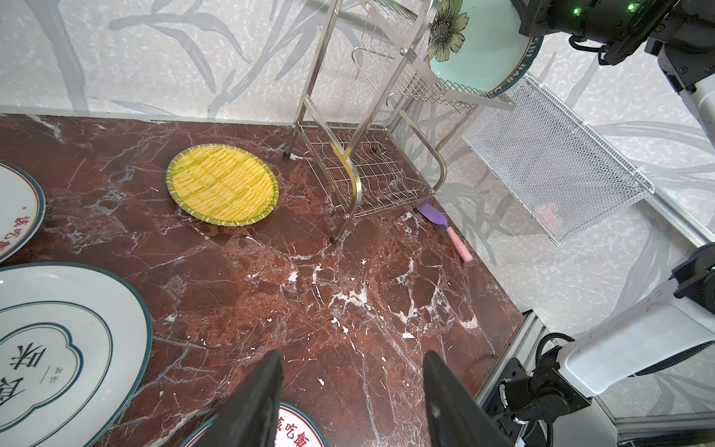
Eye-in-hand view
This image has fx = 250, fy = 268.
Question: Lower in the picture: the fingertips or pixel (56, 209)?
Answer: the fingertips

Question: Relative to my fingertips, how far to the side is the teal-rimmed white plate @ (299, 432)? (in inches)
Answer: 2.7 inches left

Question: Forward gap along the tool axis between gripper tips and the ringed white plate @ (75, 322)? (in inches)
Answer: around 5.7 inches

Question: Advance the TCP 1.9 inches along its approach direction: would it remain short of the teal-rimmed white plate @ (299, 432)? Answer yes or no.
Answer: yes

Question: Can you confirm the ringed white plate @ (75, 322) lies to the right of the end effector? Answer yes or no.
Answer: no

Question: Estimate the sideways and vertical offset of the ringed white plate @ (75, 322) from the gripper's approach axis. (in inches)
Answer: 12.1 inches left / 5.1 inches down

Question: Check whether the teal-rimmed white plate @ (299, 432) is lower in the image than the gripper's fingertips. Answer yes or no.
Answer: yes

